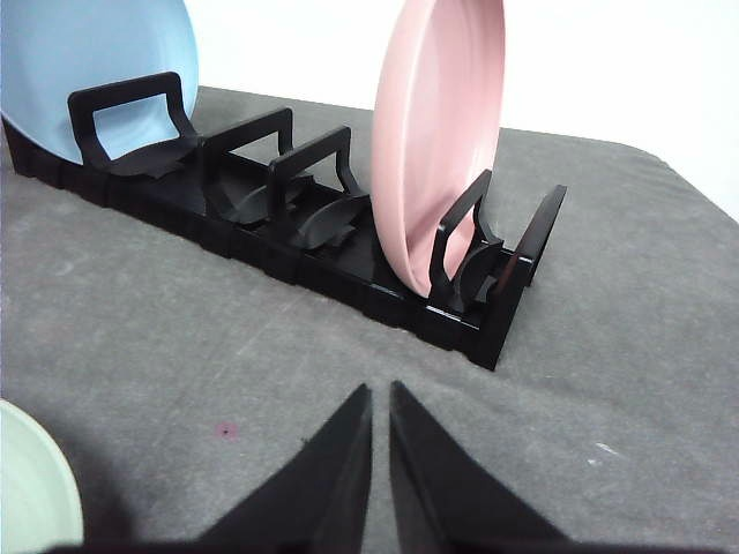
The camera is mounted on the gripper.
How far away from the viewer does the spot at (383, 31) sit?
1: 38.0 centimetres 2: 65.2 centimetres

2

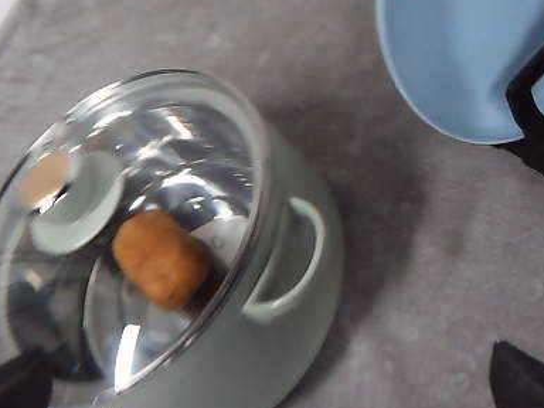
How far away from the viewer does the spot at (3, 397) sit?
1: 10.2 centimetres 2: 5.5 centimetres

1

